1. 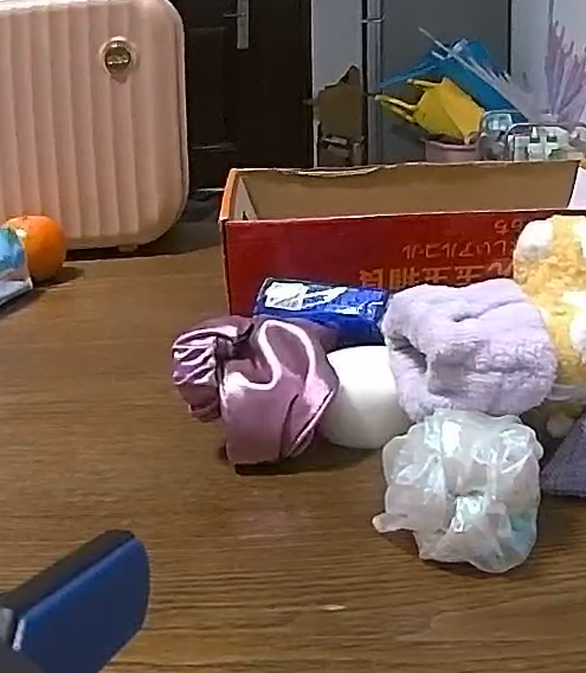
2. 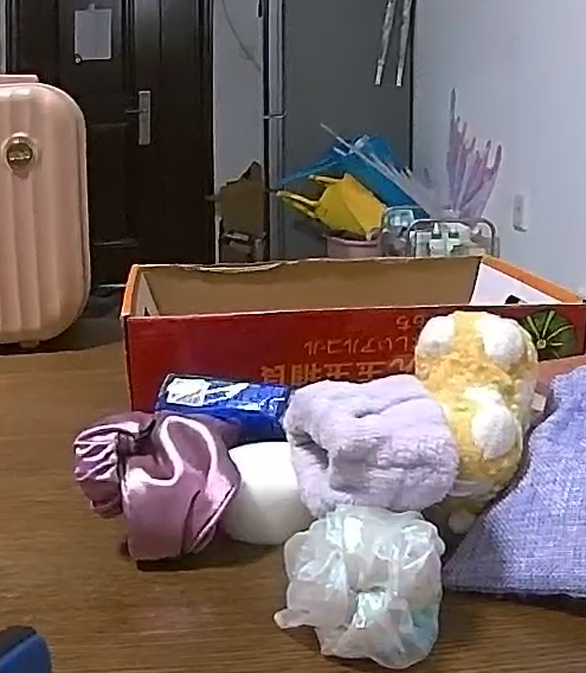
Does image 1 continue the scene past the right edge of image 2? no
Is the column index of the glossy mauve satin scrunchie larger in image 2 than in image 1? no
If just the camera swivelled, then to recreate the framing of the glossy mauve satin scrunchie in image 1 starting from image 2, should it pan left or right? left
